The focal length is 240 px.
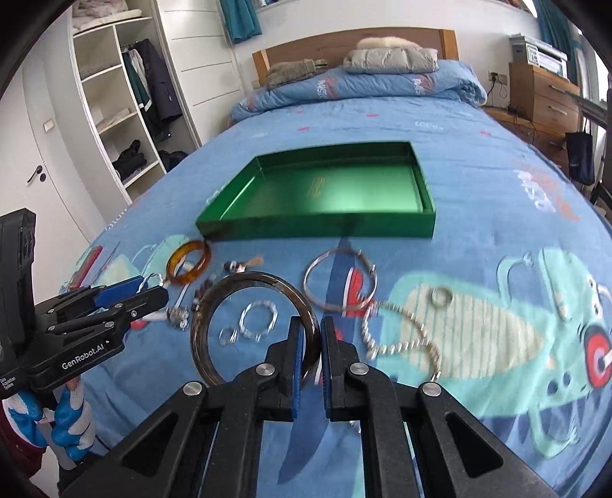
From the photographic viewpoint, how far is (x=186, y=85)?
1.108 m

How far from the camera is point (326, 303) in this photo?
21.0cm

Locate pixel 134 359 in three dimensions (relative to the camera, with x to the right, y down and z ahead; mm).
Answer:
(-220, 121, 212)

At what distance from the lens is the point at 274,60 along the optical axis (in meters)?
1.368

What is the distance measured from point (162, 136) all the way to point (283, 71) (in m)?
0.905

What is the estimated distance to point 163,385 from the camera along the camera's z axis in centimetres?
18.4

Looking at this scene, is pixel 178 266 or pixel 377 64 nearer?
pixel 178 266

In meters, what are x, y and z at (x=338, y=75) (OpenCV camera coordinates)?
(0.154, -1.071, 1.046)

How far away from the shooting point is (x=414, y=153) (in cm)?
31.0

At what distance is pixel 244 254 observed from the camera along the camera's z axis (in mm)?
282

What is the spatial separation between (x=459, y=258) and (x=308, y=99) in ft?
4.447

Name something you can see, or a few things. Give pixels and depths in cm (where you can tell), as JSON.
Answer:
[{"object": "amber bangle", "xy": [189, 262]}, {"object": "thin silver bangle", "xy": [340, 279]}, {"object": "dark brown bangle", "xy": [244, 276]}, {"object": "silver bead chain", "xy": [397, 333]}, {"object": "open green box", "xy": [317, 226], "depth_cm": 25.6}, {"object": "small twisted silver ring", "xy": [258, 320]}]

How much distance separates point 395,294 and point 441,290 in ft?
0.143

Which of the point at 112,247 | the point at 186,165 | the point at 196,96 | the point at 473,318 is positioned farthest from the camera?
the point at 196,96

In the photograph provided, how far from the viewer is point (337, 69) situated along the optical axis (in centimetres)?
107.5

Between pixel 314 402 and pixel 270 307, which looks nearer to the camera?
pixel 314 402

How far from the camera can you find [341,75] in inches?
40.81

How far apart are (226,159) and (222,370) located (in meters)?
0.619
